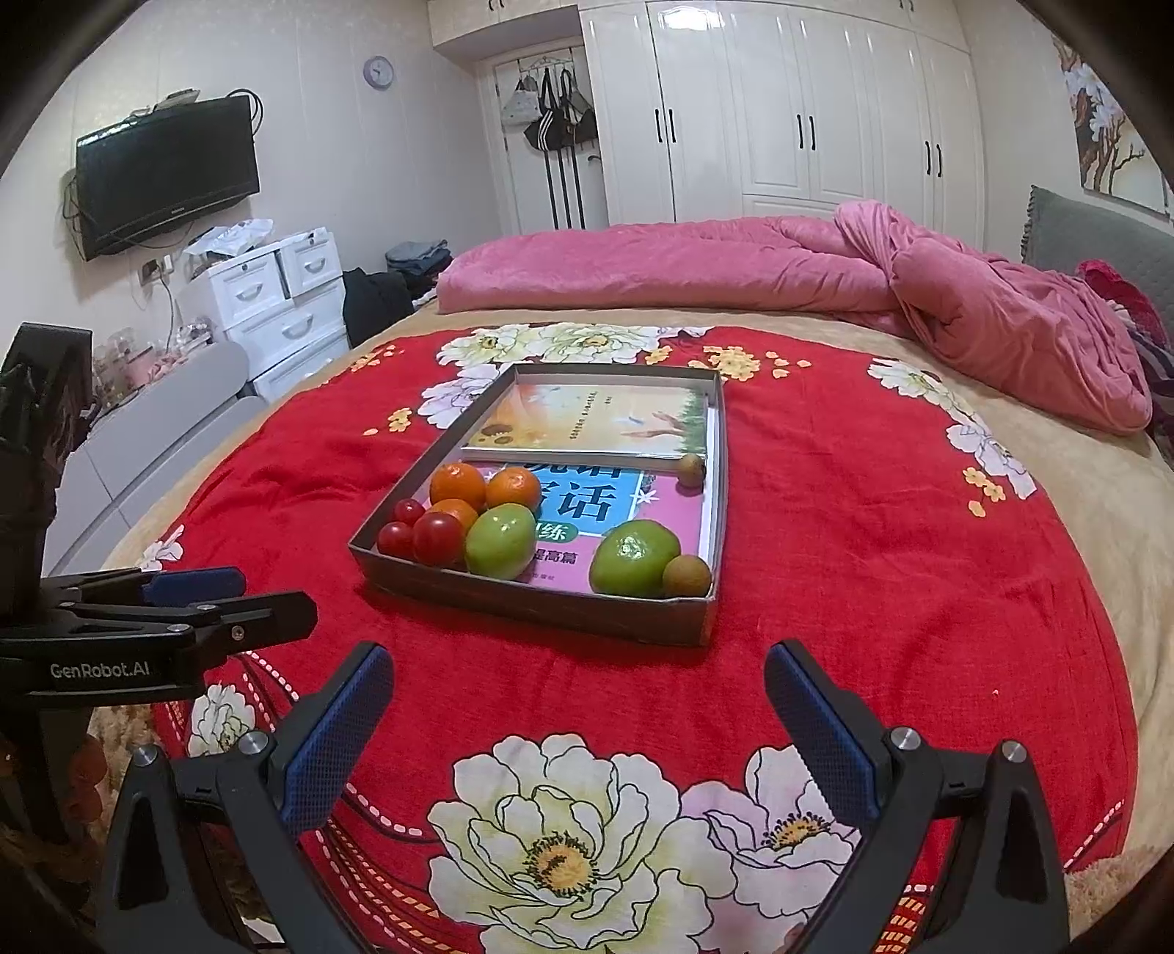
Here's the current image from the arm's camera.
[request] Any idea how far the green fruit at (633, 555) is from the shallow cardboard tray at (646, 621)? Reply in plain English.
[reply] A string stretched from the green fruit at (633, 555) to the shallow cardboard tray at (646, 621) would measure 35 millimetres.
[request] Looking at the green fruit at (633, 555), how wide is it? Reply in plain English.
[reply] The real width of the green fruit at (633, 555) is roughly 38 millimetres.
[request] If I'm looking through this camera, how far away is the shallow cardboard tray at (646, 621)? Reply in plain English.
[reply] The range from the camera to the shallow cardboard tray at (646, 621) is 219 millimetres.
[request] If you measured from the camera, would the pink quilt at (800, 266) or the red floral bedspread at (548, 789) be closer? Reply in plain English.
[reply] Weighing the pink quilt at (800, 266) against the red floral bedspread at (548, 789) for camera distance, the nearer is the red floral bedspread.
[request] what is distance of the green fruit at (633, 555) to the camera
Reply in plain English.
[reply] The green fruit at (633, 555) appears at a camera distance of 230 millimetres.
